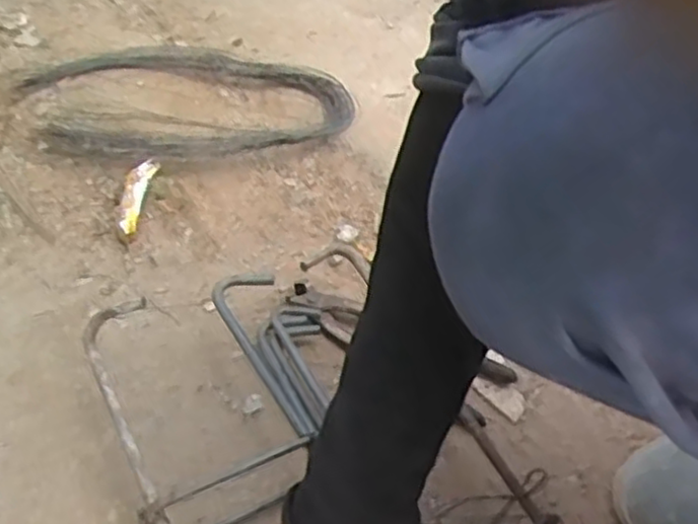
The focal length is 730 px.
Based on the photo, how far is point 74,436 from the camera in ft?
1.83

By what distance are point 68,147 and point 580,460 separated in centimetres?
62.2

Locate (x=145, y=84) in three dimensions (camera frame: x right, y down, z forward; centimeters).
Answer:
(-25.2, -22.0, 91.0)

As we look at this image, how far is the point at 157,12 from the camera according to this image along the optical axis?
1.11 metres

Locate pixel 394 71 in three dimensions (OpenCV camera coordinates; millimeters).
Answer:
(58, -243, 935)

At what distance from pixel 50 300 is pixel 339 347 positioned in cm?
26.9

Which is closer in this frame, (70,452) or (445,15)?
(445,15)

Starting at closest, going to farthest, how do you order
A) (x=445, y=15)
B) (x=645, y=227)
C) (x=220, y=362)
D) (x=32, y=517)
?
(x=645, y=227) → (x=445, y=15) → (x=32, y=517) → (x=220, y=362)

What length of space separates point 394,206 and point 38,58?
29.85 inches

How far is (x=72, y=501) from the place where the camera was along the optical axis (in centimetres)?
52.1

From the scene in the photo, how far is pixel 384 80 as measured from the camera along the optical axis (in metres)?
0.93

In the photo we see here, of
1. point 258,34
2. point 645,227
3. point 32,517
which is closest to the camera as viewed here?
point 645,227

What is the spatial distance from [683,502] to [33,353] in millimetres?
519

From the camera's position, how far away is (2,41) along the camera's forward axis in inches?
38.46

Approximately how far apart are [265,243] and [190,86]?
310mm

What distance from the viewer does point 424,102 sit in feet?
1.17

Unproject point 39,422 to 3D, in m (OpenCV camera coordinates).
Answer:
(-0.237, 0.123, 0.560)

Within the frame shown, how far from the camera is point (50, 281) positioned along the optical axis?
2.256ft

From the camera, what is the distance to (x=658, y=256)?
0.636 feet

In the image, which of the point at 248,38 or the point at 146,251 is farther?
the point at 248,38

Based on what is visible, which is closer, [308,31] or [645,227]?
[645,227]

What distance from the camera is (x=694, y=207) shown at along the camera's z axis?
19.1 cm

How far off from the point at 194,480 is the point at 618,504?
29.9 cm
